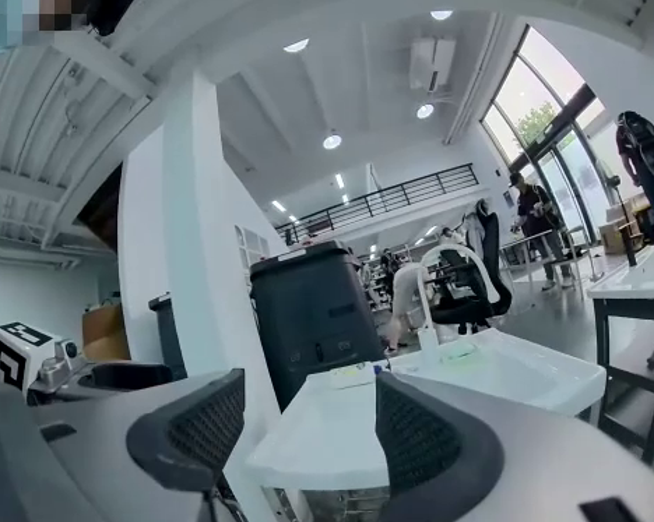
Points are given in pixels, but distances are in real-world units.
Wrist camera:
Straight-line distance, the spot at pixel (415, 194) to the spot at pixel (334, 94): 3.43 m.
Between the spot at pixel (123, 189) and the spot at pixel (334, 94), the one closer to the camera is the spot at pixel (123, 189).
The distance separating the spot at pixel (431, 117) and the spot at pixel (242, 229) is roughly 6.67 m.
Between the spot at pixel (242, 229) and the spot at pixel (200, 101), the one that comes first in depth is the spot at pixel (200, 101).
